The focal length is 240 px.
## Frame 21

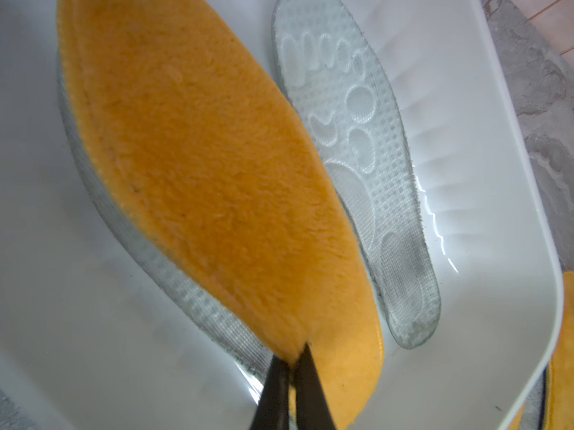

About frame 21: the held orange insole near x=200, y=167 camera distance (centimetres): 8
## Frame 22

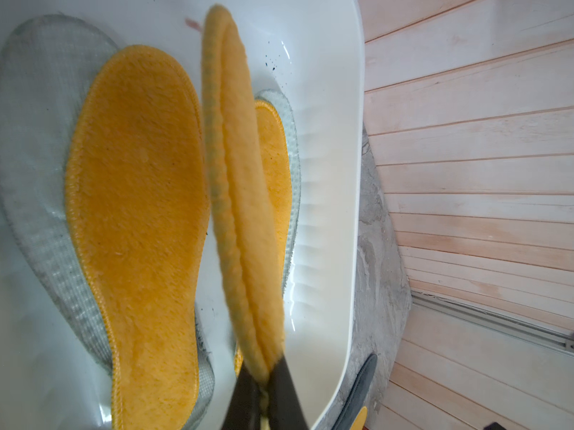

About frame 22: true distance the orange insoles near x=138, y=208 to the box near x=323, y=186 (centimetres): 17
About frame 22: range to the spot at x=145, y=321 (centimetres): 13
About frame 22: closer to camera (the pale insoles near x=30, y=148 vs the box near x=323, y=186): pale insoles
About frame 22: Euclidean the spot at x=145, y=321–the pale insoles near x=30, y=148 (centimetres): 10
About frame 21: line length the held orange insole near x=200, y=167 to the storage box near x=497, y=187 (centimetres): 19
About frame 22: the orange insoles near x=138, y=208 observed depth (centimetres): 13
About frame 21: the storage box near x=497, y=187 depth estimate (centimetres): 16
